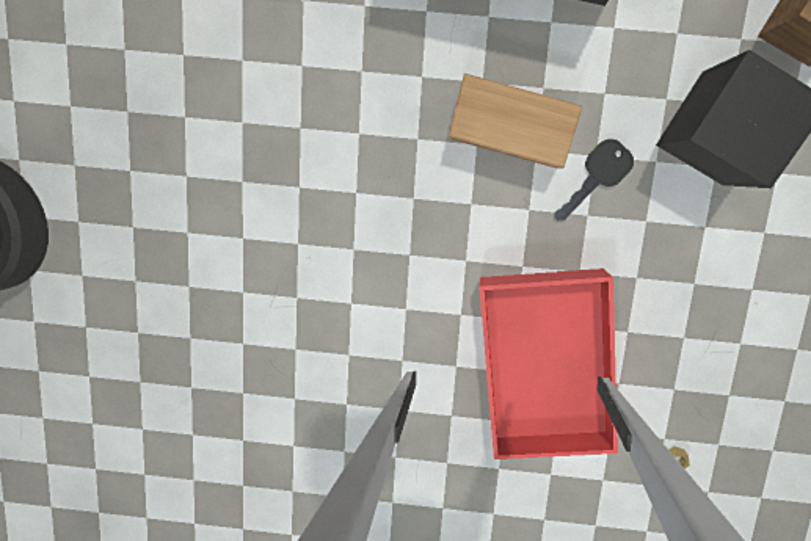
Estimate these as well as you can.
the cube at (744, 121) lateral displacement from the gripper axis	right: 12 cm
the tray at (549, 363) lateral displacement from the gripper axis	right: 3 cm
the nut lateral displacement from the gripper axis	right: 12 cm
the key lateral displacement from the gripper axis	right: 6 cm
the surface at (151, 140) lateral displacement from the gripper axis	left: 22 cm
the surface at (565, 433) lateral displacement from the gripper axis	right: 5 cm
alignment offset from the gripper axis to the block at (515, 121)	right: 1 cm / up: 10 cm
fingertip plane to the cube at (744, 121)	7 cm
